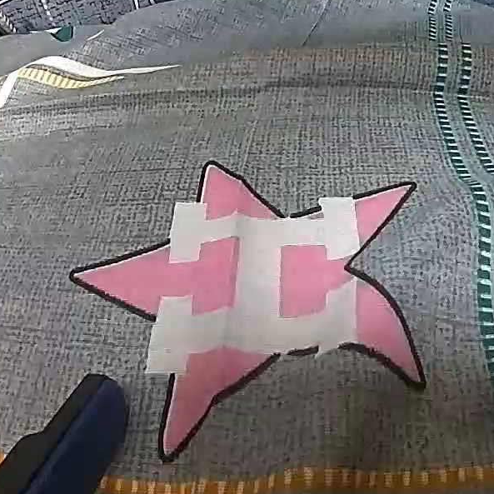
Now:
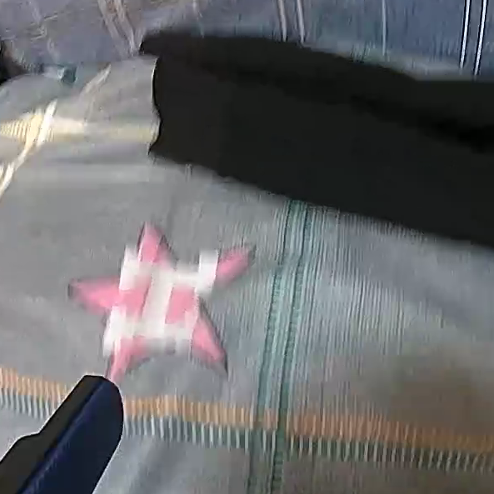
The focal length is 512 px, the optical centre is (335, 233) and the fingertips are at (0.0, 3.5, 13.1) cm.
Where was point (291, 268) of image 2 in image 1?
[487, 208]
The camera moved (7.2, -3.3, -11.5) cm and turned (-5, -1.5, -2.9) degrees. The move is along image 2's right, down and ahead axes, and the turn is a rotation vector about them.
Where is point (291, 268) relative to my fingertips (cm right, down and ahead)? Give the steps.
Match in image 1: (487, 208)
Lens distortion: small
Corrected for the turn = (487, 208) rotated by (5, 1.5, 2.9) degrees = (505, 171)
Disparity in x = 505 - 291 = 214 px
Pixels from centre = 505 - 335 = 170 px
Depth = (focal length * move right - pixels from centre * move ahead) / disparity = (512 * 7.2 - 170 * (-11.5)) / 214 = (3686.4 - (-1955)) / 214 = 5641.4 / 214 = 26.4 cm
Right of the camera = (x - centre x) * depth / focal length = (291 - 335) * 26.4 / 512 = -2.3 cm
Down from the camera = (y - centre y) * depth / focal length = (268 - 233) * 26.4 / 512 = 1.8 cm
From the fingertips = (right, down, depth) - fingertips = (-2.3, 1.8, 26.4) - (0.0, 3.5, 13.1) = (-2.3, -1.7, 13.3) cm
Between the fingers? no
